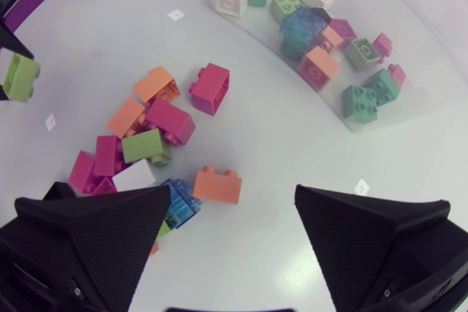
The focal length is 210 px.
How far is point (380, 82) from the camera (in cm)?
11.0
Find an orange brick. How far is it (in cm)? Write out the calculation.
Location: (217, 184)
Edges: (194, 181), (240, 188)
Apparent size = √((240 − 194)² + (188 − 181)²) = 47 px
True size ≈ 3.1 cm
Distance from the camera = focal length × true size / apparent size = 210 × 3.1 / 47 = 13.9 cm
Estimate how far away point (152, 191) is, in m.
0.082
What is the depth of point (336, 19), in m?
0.106
